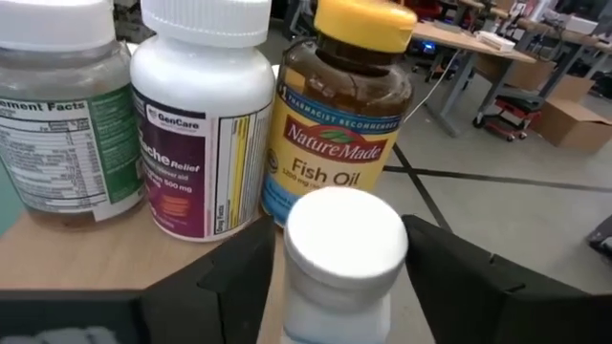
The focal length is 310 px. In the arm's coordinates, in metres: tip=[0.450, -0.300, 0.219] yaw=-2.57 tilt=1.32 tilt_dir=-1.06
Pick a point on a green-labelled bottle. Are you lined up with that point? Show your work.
Green-labelled bottle: at (61, 124)
Going straight down, the gripper lands at: (337, 225)
Error right in the picture ≈ -0.119 m
Error up in the picture ≈ 0.044 m
Picture right, in the arm's axes = (cos(yaw), sin(yaw)) = (cos(-2.57), sin(-2.57)) = (-0.841, -0.541)
Picture up, in the arm's axes = (-sin(yaw), cos(yaw)) = (0.541, -0.841)
Move = error right * picture right + error up * picture up = -0.119 * (-0.841, -0.541) + 0.044 * (0.541, -0.841) = (0.124, 0.027) m
Target = tip + move = (0.450, -0.300) + (0.124, 0.027) = (0.574, -0.273) m
Length of the move = sqrt(0.124^2 + 0.027^2) = 0.127 m
Lined up (within 0.02 m)? 0.127 >= 0.02, so no
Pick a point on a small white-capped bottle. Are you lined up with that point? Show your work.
Small white-capped bottle: at (341, 250)
Going straight down, the gripper lands at: (337, 225)
Error right in the picture ≈ -0.004 m
Error up in the picture ≈ -0.020 m
Picture right, in the arm's axes = (cos(yaw), sin(yaw)) = (cos(-2.57), sin(-2.57)) = (-0.841, -0.541)
Picture up, in the arm's axes = (-sin(yaw), cos(yaw)) = (0.541, -0.841)
Move = error right * picture right + error up * picture up = -0.004 * (-0.841, -0.541) + (-0.020) * (0.541, -0.841) = (-0.007, 0.019) m
Target = tip + move = (0.450, -0.300) + (-0.007, 0.019) = (0.443, -0.281) m
Length of the move = sqrt((-0.007)^2 + 0.019^2) = 0.02025 m
Lined up (within 0.02 m)? 0.02025 >= 0.02, so no
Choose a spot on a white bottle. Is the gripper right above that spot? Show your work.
White bottle: at (200, 124)
Going straight down, the gripper lands at: (337, 225)
Error right in the picture ≈ -0.060 m
Error up in the picture ≈ 0.044 m
Picture right, in the arm's axes = (cos(yaw), sin(yaw)) = (cos(-2.57), sin(-2.57)) = (-0.841, -0.541)
Picture up, in the arm's axes = (-sin(yaw), cos(yaw)) = (0.541, -0.841)
Move = error right * picture right + error up * picture up = -0.060 * (-0.841, -0.541) + 0.044 * (0.541, -0.841) = (0.074, -0.005) m
Target = tip + move = (0.450, -0.300) + (0.074, -0.005) = (0.524, -0.305) m
Length of the move = sqrt(0.074^2 + (-0.005)^2) = 0.074 m
Lined up (within 0.02 m)? 0.074 >= 0.02, so no
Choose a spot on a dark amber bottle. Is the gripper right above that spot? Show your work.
Dark amber bottle: at (341, 114)
Going straight down, the gripper lands at: (337, 225)
Error right in the picture ≈ 0.002 m
Error up in the picture ≈ 0.058 m
Picture right, in the arm's axes = (cos(yaw), sin(yaw)) = (cos(-2.57), sin(-2.57)) = (-0.841, -0.541)
Picture up, in the arm's axes = (-sin(yaw), cos(yaw)) = (0.541, -0.841)
Move = error right * picture right + error up * picture up = 0.002 * (-0.841, -0.541) + 0.058 * (0.541, -0.841) = (0.030, -0.050) m
Target = tip + move = (0.450, -0.300) + (0.030, -0.050) = (0.480, -0.350) m
Length of the move = sqrt(0.030^2 + (-0.050)^2) = 0.058 m
Lined up (within 0.02 m)? 0.058 >= 0.02, so no
